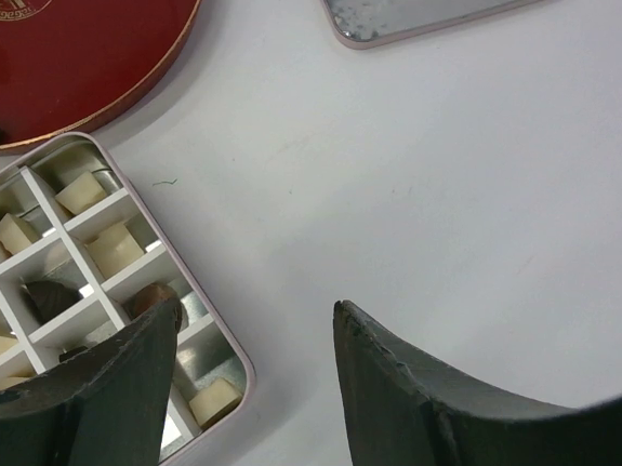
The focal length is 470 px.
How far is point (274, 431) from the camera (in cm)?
27.9
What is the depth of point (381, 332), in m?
0.113
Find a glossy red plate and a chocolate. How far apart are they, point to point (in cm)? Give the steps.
Glossy red plate: pixel (45, 63), depth ~ 33.2 cm
Chocolate: pixel (52, 297), depth ~ 27.3 cm
Offset across the image ~ 16.6 cm
Depth offset = 33.2 - 27.3 = 5.9 cm
Total distance = sqrt(offset across the image**2 + depth offset**2) = sqrt(16.6**2 + 5.9**2) = 17.6 cm
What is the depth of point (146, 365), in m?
0.109
